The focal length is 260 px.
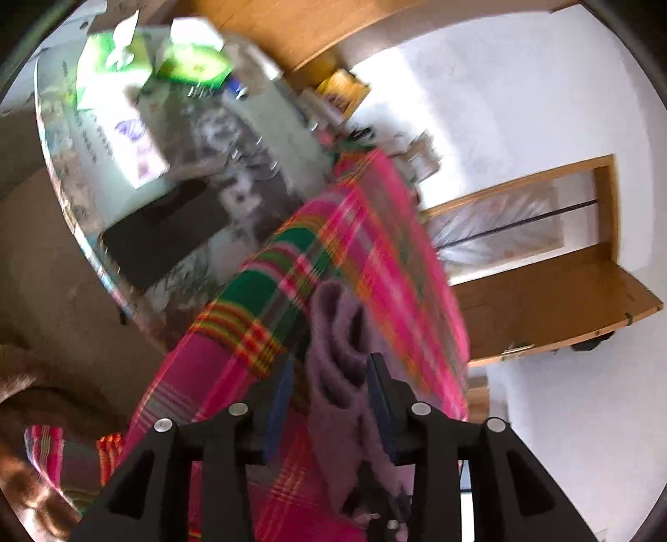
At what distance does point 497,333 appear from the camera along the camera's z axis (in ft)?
4.023

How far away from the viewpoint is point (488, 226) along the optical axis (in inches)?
63.40

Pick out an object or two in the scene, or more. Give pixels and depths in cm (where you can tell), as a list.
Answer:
- pink plaid cloth (375, 250): 34.8 cm
- bunched purple garment (338, 359)

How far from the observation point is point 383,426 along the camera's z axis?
80 millimetres

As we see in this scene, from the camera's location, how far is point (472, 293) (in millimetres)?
1811

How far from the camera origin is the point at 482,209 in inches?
60.79

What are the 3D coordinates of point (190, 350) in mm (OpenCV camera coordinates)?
(-86, 36, 137)

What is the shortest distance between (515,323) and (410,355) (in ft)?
4.188

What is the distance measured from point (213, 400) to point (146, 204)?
219mm

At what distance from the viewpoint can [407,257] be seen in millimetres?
453

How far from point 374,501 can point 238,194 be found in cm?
37.5

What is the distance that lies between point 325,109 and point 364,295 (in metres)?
1.141

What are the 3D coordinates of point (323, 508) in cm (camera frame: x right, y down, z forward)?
(-0.7, 18.8, 16.3)

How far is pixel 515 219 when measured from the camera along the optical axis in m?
1.484

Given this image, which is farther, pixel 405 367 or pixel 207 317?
pixel 405 367

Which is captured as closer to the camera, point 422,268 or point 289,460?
point 289,460

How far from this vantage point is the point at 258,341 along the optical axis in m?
0.167

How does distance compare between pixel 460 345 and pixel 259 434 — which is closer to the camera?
pixel 259 434
